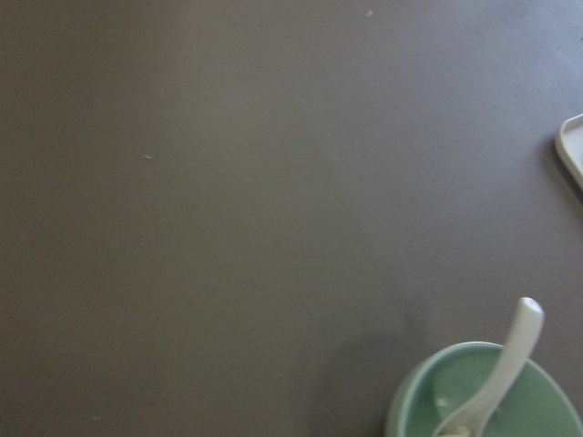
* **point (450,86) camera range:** 42 centimeters
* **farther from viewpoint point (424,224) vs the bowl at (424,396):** point (424,224)
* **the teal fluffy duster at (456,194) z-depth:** not in view
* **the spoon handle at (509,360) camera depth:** 28 centimeters
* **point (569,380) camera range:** 34 centimeters
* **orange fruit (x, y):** can't see any orange fruit
